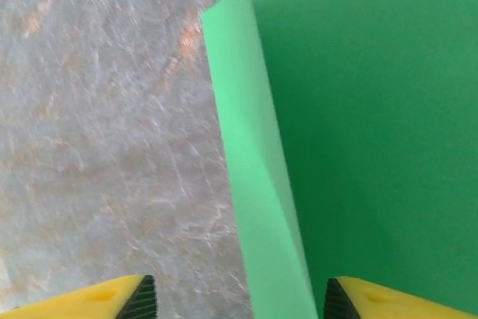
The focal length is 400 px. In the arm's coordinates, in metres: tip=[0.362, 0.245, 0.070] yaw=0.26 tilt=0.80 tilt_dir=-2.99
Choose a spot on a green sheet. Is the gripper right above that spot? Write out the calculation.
Green sheet: pixel (376, 60)
Going straight down, the gripper lands at: (355, 213)
Error right in the image ~ 0.000 m
Error up in the image ~ 0.049 m
Image right, in the arm's axes = (cos(yaw), sin(yaw)) = (cos(0.26), sin(0.26)) = (0.966, 0.257)
Image up, in the arm's axes = (-sin(yaw), cos(yaw)) = (-0.257, 0.966)
Move = error right * image right + error up * image up = 0.000 * (0.966, 0.257) + 0.049 * (-0.257, 0.966) = (-0.013, 0.047) m
Goal = tip + move = (0.362, 0.245) + (-0.013, 0.047) = (0.349, 0.292) m
Distance to move = sqrt((-0.013)**2 + 0.047**2) = 0.049 m
Lined up (within 0.02 m)? 0.049 >= 0.02, so no
